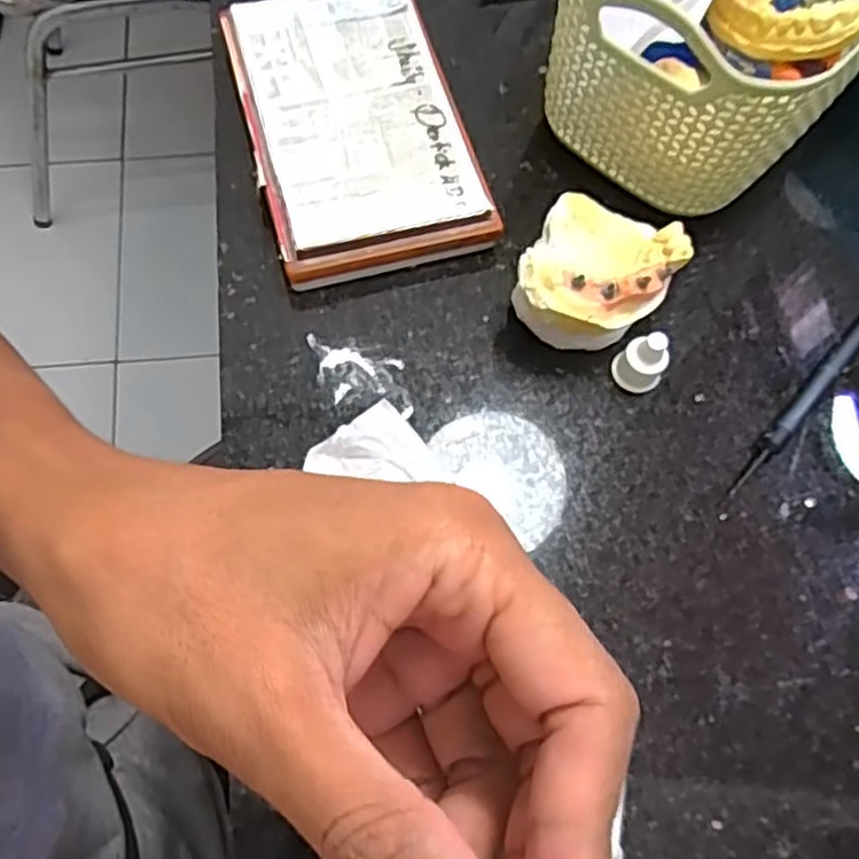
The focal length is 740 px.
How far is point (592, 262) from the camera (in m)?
0.288
